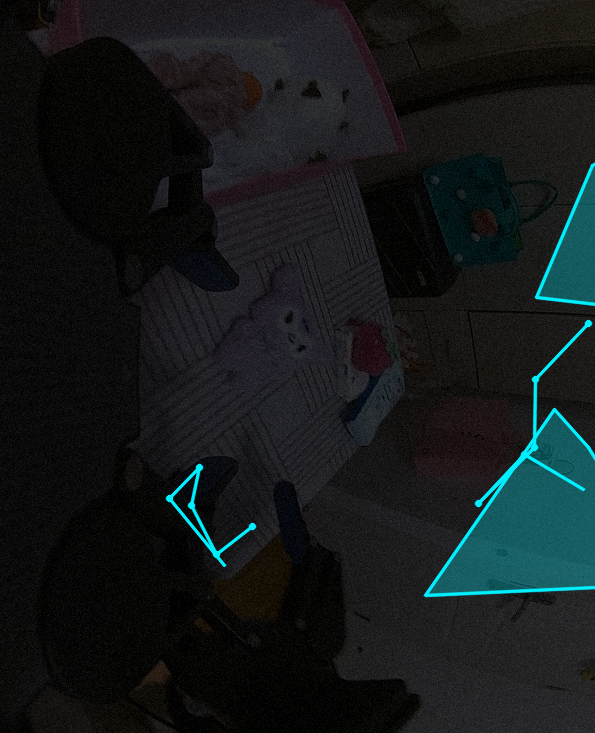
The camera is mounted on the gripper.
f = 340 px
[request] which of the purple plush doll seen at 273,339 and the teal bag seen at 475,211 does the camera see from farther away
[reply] the teal bag
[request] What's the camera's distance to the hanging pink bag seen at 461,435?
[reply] 95.0 cm
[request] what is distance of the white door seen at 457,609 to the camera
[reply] 85.1 cm
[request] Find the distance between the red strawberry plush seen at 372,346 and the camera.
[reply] 36.3 cm
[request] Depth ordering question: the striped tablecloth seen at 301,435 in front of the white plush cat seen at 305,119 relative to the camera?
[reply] no
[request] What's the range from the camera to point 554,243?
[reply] 74.3 cm
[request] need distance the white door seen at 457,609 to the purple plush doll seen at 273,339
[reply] 113.1 cm
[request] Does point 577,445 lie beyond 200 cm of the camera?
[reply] no
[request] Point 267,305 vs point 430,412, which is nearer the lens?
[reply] point 267,305
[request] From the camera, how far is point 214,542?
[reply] 29.6 cm
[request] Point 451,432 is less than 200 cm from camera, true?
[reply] yes
